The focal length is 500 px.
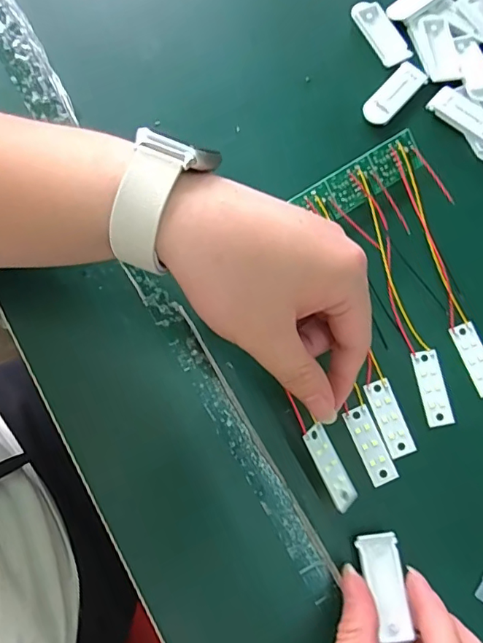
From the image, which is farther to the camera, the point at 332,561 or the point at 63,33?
the point at 63,33

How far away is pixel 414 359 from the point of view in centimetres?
31.3

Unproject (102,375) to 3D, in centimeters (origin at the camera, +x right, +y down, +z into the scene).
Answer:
(-8.8, 3.4, 31.6)

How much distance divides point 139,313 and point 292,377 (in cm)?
11.9

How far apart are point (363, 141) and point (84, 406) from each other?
257 mm

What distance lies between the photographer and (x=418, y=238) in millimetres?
329

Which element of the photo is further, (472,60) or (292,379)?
(472,60)

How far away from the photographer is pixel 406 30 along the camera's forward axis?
0.37 meters

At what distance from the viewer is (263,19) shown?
1.193 feet

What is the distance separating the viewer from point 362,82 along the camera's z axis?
357 mm

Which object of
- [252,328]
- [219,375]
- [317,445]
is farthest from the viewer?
[219,375]

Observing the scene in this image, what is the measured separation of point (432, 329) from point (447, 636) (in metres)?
0.17

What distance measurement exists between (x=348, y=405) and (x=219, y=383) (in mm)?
80

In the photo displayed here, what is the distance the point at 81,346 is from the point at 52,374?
0.99 inches

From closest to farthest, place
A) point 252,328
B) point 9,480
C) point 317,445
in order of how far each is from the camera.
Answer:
point 252,328 < point 317,445 < point 9,480

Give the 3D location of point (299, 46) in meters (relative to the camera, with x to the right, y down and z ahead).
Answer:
(0.042, -0.201, 0.363)

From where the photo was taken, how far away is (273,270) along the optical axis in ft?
0.69

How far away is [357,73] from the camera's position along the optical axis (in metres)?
0.36

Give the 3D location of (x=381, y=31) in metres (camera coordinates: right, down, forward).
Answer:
(0.103, -0.214, 0.368)

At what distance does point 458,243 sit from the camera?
329 millimetres

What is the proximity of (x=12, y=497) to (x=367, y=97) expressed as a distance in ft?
1.22

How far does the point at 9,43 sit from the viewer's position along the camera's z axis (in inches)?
13.94

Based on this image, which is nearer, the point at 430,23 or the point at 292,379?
the point at 292,379
